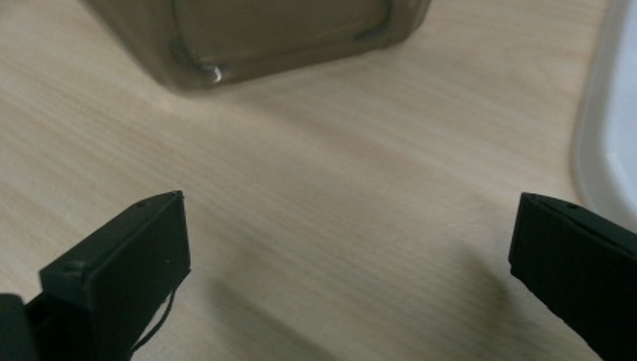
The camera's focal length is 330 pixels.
the spot at (268, 73) farther than the spot at (200, 270) by: 3.5 centimetres.
distance from the spot at (540, 113) to the spot at (163, 314): 15.1 centimetres.
distance camera to the spot at (540, 113): 12.7 centimetres.
the spot at (163, 314) depth value: 10.1 centimetres.
the spot at (288, 209) depth (from camera): 11.5 centimetres.
distance from camera to the spot at (523, 165): 11.7 centimetres.
